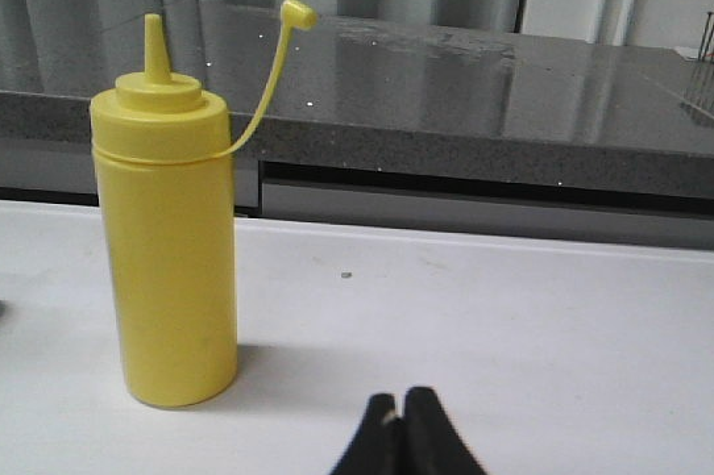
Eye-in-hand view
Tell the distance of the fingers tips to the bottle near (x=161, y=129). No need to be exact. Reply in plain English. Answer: The distance from the fingertips to the bottle near (x=161, y=129) is 22 cm.
